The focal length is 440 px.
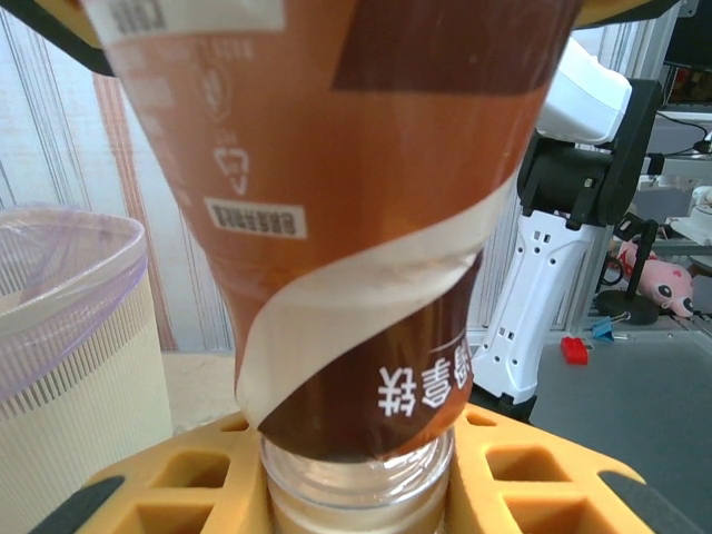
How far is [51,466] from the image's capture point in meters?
0.41

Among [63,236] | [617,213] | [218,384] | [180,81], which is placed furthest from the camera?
[218,384]

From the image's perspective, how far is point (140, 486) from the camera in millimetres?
61

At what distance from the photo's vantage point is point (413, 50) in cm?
4.1

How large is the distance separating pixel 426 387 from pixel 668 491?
0.64m

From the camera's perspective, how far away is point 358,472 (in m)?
0.06

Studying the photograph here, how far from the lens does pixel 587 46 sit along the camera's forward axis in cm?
60.5

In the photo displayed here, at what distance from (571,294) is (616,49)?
1.328 feet

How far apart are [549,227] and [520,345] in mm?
120

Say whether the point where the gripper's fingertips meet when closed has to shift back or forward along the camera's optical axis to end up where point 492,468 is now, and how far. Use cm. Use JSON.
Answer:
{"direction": "back", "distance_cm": 2.3}

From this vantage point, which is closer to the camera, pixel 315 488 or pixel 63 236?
pixel 315 488

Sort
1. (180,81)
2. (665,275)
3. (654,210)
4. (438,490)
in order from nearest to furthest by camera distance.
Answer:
(180,81) < (438,490) < (665,275) < (654,210)

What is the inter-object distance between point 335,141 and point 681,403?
0.81 metres

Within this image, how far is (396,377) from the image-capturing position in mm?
59

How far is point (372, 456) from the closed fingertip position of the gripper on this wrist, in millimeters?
33

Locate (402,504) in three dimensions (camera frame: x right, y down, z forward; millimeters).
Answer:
(7, 36, 64)

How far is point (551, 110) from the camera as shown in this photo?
0.32 m

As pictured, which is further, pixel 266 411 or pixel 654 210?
pixel 654 210

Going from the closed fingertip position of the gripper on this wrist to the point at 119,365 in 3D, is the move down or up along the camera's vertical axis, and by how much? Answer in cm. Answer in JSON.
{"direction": "down", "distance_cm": 7.3}

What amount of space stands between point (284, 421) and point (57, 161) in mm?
789

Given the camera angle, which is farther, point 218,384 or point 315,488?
point 218,384

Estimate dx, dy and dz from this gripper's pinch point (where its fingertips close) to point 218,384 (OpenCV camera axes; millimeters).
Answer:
(-213, 158, 598)

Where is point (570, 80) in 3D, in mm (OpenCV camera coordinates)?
(157, -131, 308)

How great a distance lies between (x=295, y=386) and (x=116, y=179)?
75.0cm

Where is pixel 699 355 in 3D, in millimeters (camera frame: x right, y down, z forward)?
(608, 159, 750)

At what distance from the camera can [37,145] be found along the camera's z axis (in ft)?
2.19

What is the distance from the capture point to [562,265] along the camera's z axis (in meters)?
0.41
